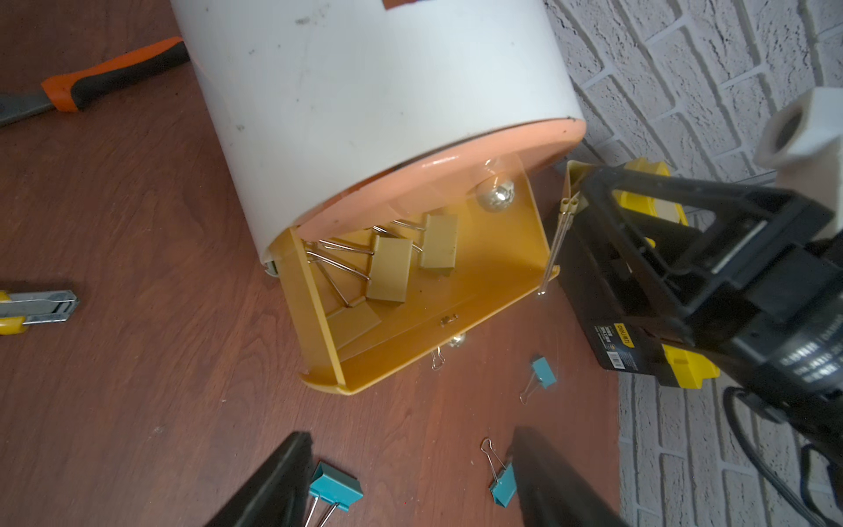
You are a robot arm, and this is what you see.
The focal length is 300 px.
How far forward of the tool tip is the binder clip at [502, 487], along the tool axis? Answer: 179mm
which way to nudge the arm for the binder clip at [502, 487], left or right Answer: right
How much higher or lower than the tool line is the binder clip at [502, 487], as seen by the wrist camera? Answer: down 356mm
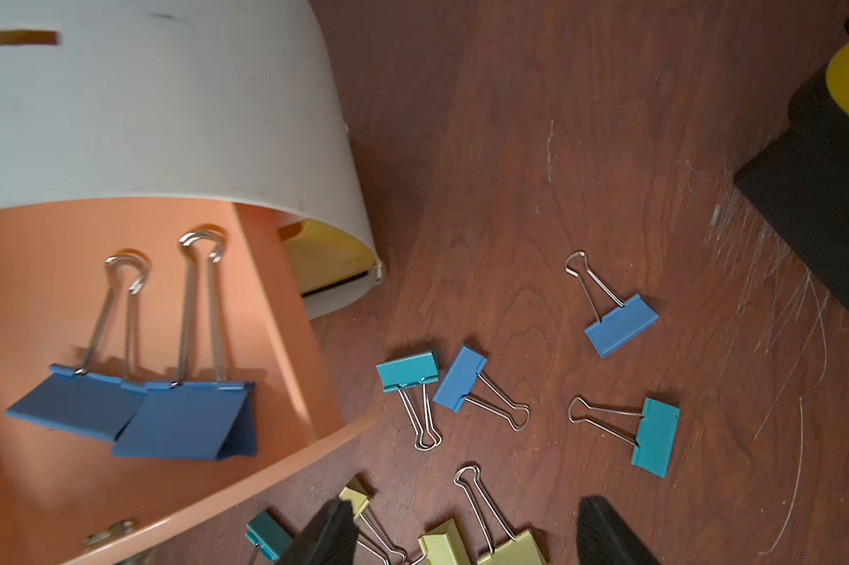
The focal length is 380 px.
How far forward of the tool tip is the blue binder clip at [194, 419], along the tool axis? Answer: 62mm
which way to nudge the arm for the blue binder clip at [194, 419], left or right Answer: left
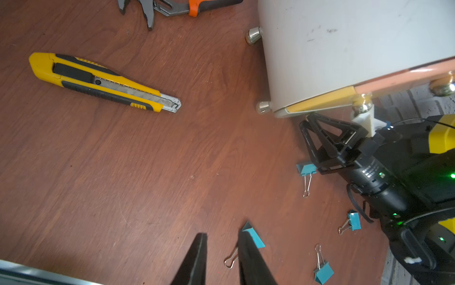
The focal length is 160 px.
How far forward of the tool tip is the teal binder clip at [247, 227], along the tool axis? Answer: 144mm
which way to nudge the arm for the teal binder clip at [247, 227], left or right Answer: right
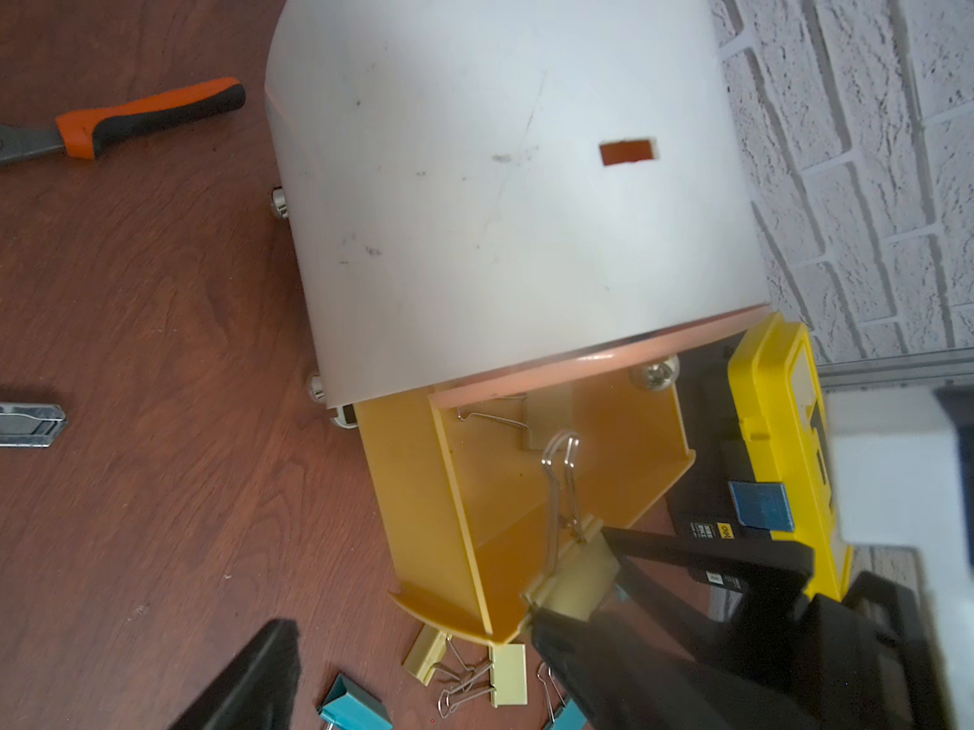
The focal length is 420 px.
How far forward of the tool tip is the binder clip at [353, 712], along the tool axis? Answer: 109mm
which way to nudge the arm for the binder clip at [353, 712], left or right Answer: left
